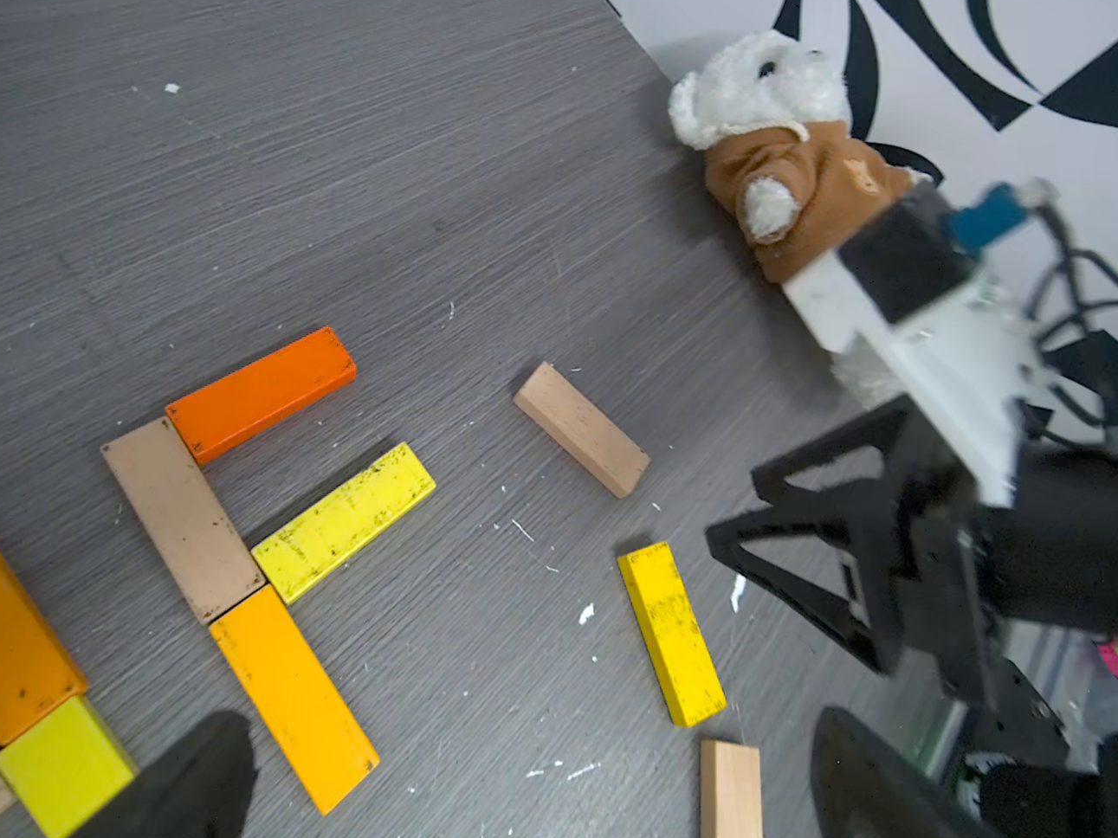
the orange block at 244,403, width
[A] 0.8 centimetres
[B] 0.4 centimetres
[C] 1.6 centimetres
[D] 3.3 centimetres

[D] 3.3 centimetres

In this picture, how far from the camera is the orange block at 244,403?
[A] 88.6 centimetres
[B] 51.0 centimetres
[C] 29.4 centimetres

[C] 29.4 centimetres

How far off is the yellow block at 694,695 from whoever took this picture?
[A] 20.2 centimetres
[B] 32.3 centimetres

[B] 32.3 centimetres

